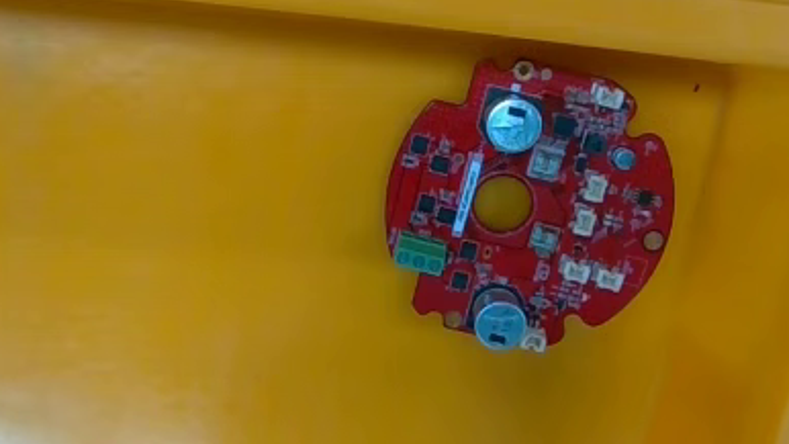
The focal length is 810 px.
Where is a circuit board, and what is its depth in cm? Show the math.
Location: (601, 213)
Edge pixels: (498, 348), (559, 72)
Size in pixels = √((559 − 498)² + (348 − 72)²) = 283 px
Real size ≈ 8.8 cm
Distance = focal length × real size ÷ size in pixels = 810 × 8.8 ÷ 283 = 25.2 cm
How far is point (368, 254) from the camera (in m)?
0.269
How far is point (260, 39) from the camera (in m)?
0.247
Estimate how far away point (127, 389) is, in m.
0.277
